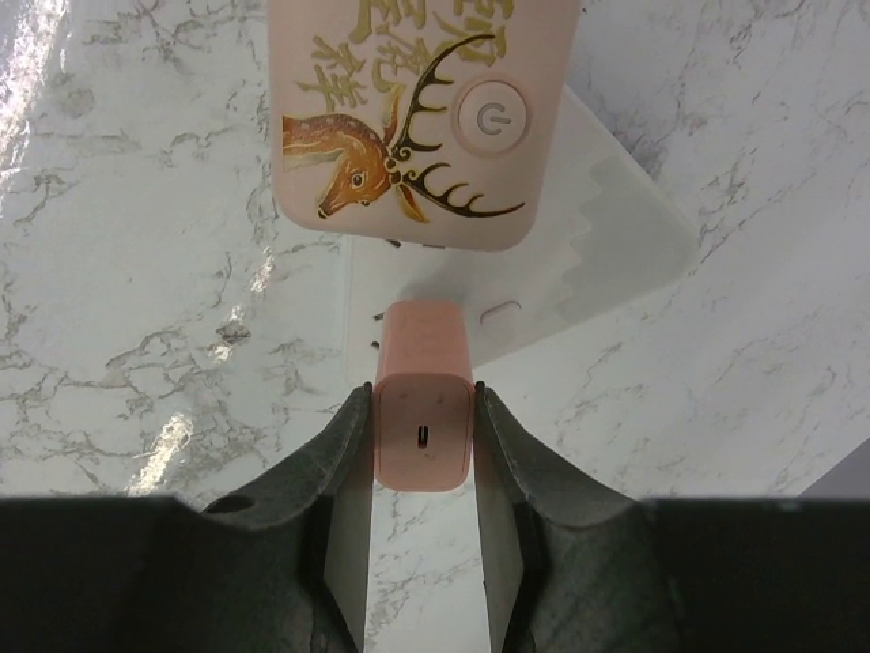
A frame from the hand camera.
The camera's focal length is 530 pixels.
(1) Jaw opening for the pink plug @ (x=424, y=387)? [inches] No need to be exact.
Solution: 1 inch
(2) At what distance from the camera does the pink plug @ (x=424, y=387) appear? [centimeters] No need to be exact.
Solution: 13 centimeters
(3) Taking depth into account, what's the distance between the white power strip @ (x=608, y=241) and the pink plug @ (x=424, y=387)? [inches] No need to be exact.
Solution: 3 inches
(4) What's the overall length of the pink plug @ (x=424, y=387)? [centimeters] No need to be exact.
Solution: 6 centimeters
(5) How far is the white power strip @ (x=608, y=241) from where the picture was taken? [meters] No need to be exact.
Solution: 0.17 meters
